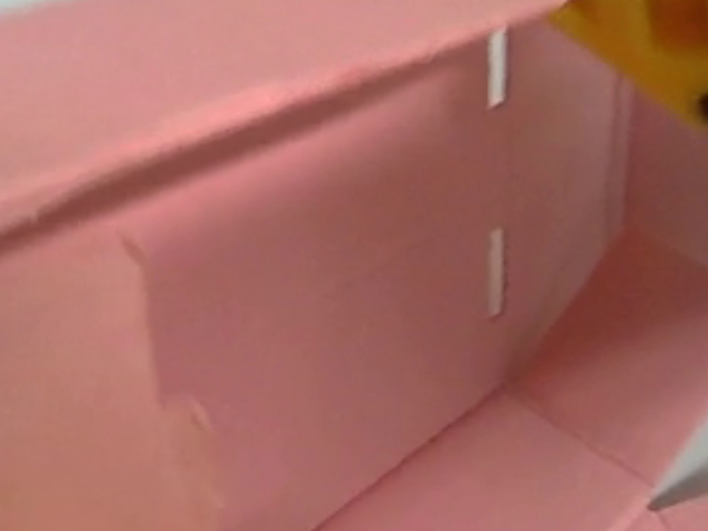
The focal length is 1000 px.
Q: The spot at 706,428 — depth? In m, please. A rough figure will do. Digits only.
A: 0.23
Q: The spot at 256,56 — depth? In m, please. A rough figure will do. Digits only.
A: 0.10
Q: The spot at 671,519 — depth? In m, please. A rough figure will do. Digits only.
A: 0.20
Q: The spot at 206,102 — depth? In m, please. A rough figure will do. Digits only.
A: 0.09
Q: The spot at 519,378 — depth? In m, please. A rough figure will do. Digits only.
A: 0.21
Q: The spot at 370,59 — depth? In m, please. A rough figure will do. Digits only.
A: 0.10
